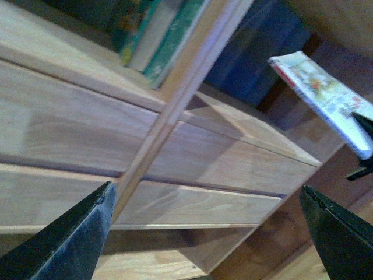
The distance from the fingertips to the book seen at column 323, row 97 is 13.5in.
